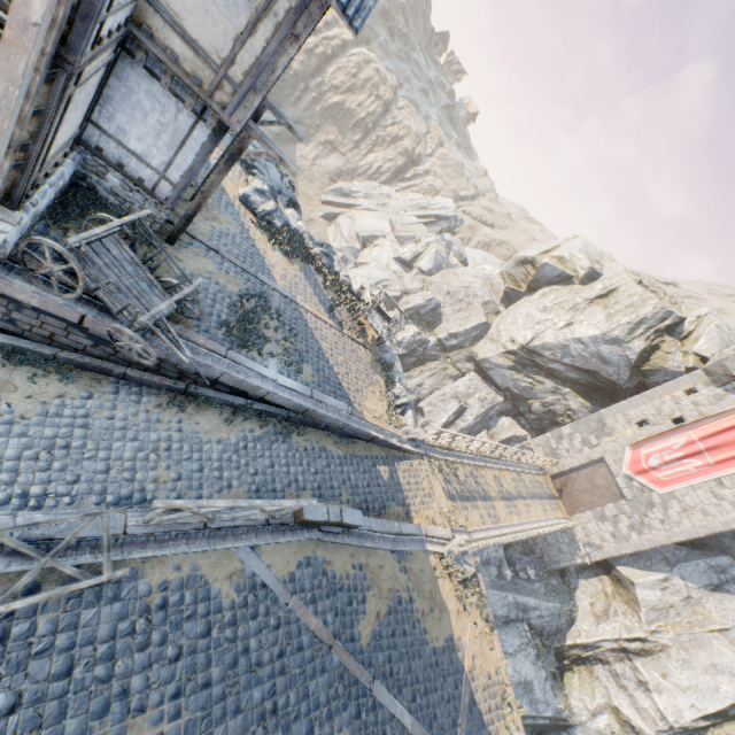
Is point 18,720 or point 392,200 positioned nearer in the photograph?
point 18,720

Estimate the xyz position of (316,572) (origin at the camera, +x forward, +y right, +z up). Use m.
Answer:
(8.69, -1.21, -4.85)

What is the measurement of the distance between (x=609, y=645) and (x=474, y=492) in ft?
49.2

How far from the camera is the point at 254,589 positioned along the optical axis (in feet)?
24.3

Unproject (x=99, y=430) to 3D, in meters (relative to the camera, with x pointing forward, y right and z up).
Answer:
(8.48, -6.19, -1.44)

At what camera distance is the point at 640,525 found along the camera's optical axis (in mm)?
24094

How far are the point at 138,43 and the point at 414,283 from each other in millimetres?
32750

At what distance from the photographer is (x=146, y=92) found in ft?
25.7

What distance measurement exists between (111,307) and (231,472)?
194 inches

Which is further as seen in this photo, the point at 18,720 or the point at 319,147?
the point at 319,147

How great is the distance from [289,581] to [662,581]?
26.5 metres

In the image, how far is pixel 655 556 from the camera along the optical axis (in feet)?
80.2

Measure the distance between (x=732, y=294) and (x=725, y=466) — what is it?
74.3 m

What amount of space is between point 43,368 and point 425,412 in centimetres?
2783

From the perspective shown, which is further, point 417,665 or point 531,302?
point 531,302

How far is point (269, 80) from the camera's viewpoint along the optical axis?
739 cm

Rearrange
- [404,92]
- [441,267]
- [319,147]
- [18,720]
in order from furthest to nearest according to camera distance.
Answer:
[404,92], [319,147], [441,267], [18,720]

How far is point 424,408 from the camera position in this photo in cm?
3291

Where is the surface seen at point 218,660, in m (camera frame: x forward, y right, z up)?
(6.36, -2.57, -5.07)

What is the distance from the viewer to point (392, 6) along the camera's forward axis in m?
66.5

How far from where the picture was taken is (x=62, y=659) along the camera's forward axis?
502cm

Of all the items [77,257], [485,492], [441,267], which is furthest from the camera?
[441,267]

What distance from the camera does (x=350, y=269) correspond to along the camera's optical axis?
126ft
